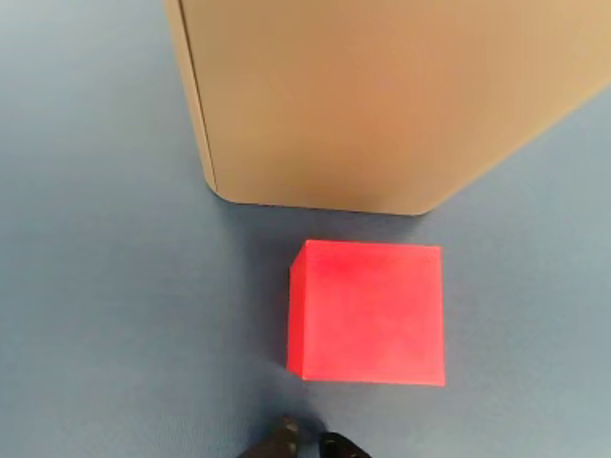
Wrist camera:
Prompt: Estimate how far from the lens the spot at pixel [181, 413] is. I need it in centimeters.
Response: It's about 12.1 cm away.

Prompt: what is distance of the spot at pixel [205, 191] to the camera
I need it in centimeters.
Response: Depth: 13.6 cm.

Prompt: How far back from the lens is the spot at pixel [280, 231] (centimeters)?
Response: Somewhere near 13.9 cm.

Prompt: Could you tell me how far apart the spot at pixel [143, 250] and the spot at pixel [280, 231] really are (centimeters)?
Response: The distance is about 4.8 cm.

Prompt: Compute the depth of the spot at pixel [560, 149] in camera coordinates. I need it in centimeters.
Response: That's 16.0 cm.

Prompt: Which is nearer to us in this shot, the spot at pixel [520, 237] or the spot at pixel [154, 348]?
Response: Should be the spot at pixel [154, 348].

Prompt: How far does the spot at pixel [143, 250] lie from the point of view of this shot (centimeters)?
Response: Somewhere near 12.8 cm.

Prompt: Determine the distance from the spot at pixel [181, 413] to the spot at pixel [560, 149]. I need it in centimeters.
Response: Somewhere around 16.3 cm.

